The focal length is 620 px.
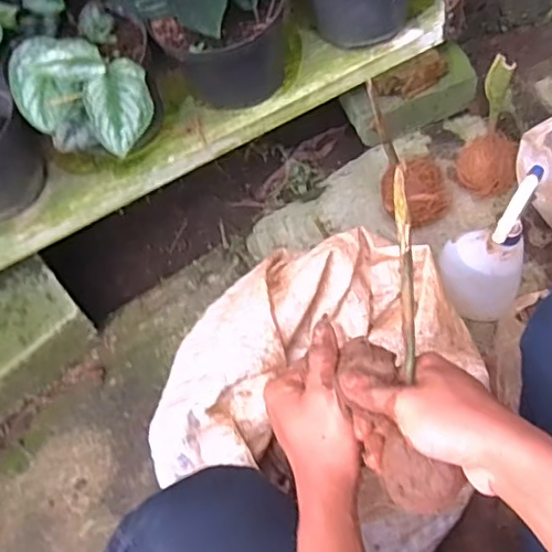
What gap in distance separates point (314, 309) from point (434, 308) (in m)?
0.15

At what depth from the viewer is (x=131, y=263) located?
109.6 centimetres

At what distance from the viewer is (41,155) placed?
89.2 centimetres

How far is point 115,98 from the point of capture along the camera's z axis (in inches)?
25.97

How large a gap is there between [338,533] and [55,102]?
533 millimetres

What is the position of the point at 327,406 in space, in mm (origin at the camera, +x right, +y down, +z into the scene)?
(41, 98, 463)

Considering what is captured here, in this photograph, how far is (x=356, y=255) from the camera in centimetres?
77.5

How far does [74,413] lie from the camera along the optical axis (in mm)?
911

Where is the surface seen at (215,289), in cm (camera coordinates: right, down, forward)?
(-8.0, 2.1, 94.5)

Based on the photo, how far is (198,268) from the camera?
3.189 feet

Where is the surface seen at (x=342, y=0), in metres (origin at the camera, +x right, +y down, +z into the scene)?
(0.094, -0.363, 0.818)

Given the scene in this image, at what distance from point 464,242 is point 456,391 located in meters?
0.39

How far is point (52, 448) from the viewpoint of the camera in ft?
2.94

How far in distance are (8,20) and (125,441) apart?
531mm

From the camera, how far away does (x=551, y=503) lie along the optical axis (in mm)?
342

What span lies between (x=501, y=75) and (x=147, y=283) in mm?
672

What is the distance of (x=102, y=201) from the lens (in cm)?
88.1
